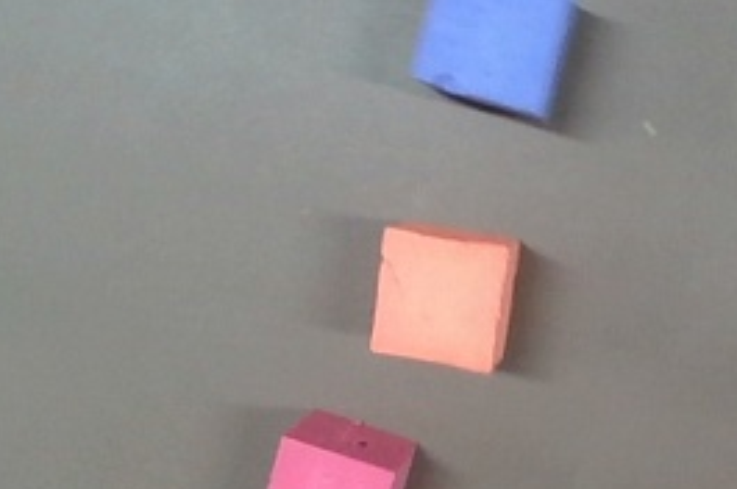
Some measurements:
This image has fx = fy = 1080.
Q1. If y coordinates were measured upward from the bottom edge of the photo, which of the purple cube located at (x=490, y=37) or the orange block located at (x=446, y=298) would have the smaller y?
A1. the orange block

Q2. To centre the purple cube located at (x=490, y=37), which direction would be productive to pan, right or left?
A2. right

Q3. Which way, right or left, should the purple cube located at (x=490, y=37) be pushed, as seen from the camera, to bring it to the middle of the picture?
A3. left

